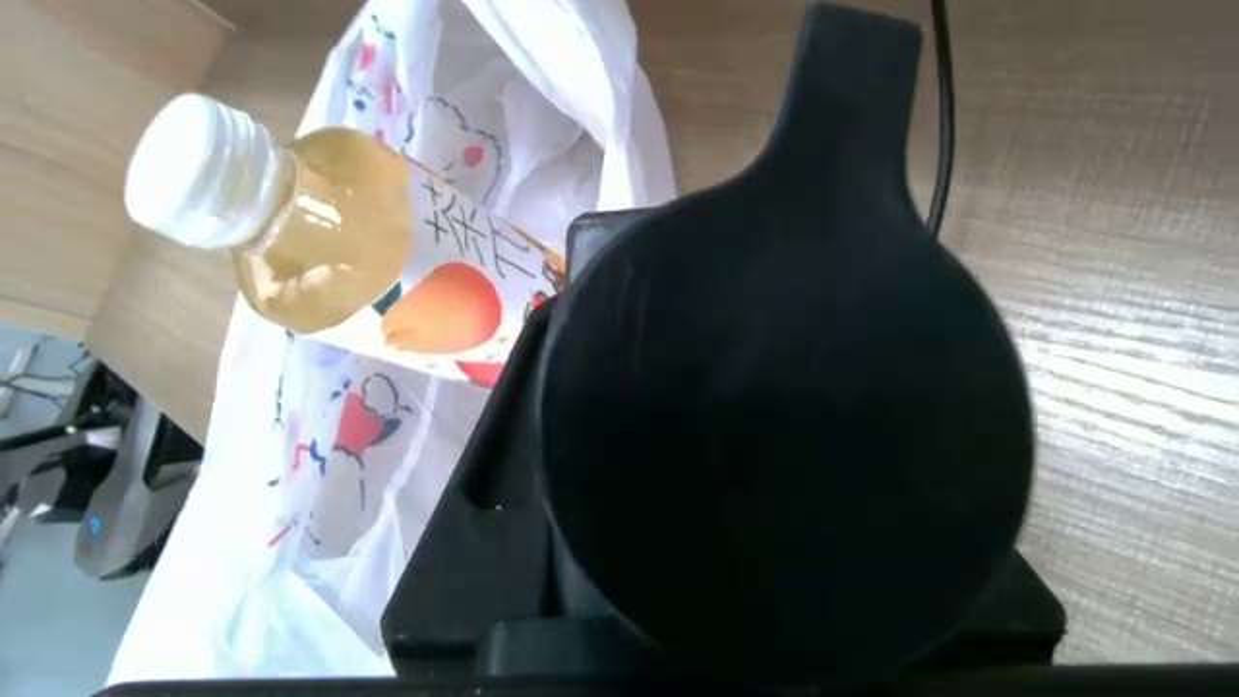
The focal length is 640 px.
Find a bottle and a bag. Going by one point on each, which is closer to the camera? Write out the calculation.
Bottle: at (380, 268), depth ≈ 20.0 cm
Bag: at (359, 444), depth ≈ 34.3 cm
Comparison: 20.0 < 34.3
Closer to the camera: bottle
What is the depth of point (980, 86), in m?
0.245
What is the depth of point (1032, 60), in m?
0.236
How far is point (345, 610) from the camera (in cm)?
30.8
